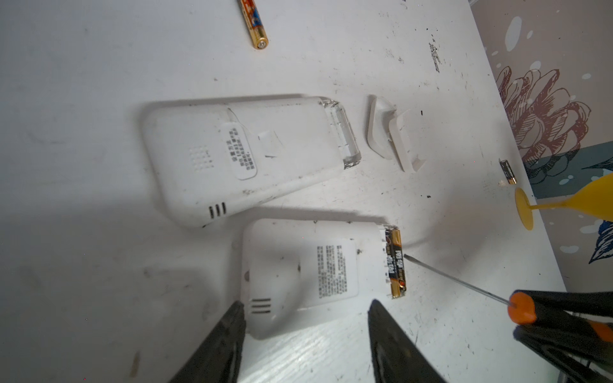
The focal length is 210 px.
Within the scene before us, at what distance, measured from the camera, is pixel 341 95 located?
0.187 meters

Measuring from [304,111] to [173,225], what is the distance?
0.311 ft

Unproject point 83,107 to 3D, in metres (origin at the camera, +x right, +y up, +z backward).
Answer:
(-0.096, 0.032, -0.093)

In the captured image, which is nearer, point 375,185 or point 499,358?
point 375,185

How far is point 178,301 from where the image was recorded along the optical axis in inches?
3.86

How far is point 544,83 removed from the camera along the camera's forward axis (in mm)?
473

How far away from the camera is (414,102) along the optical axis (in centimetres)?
25.8

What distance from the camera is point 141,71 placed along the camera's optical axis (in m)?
0.108

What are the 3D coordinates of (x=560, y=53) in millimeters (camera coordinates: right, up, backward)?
(534, 261, -449)

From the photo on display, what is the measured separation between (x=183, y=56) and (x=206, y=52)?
14mm

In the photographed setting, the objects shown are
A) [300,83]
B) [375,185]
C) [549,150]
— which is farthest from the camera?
[549,150]

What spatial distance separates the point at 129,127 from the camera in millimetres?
100

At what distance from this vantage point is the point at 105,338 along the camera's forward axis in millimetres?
83

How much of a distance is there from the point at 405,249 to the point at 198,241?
0.550 feet

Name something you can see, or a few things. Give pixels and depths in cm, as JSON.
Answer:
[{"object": "remote control", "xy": [308, 265], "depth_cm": 11.7}]

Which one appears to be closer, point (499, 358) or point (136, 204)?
point (136, 204)

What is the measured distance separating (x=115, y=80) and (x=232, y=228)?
0.086 m

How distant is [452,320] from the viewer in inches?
8.17
